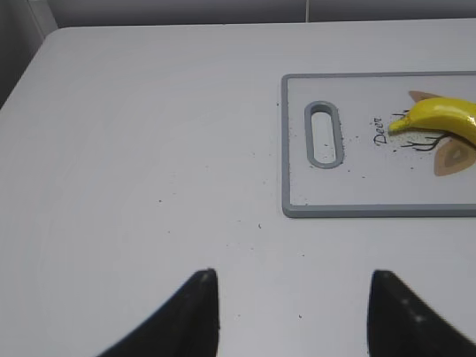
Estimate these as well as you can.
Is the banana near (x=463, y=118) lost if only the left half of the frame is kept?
yes
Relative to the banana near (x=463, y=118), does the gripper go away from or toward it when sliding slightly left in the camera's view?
away from
